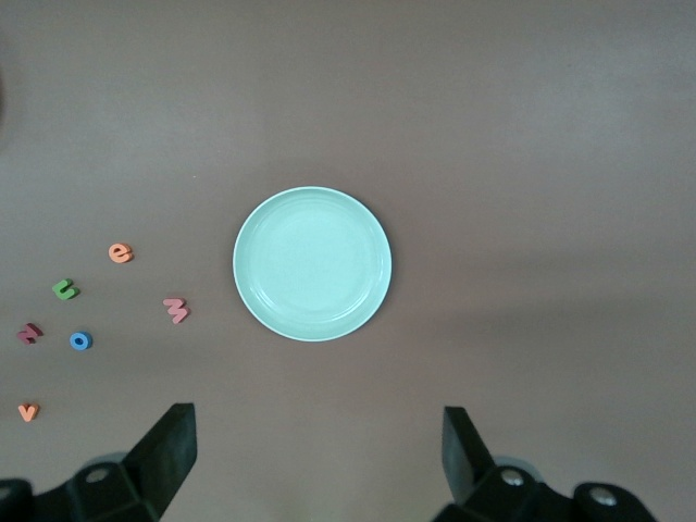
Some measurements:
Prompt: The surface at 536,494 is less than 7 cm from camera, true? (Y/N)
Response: N

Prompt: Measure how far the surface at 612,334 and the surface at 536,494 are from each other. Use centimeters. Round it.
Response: approximately 56 cm

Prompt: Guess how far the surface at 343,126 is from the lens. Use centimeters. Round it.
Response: approximately 52 cm

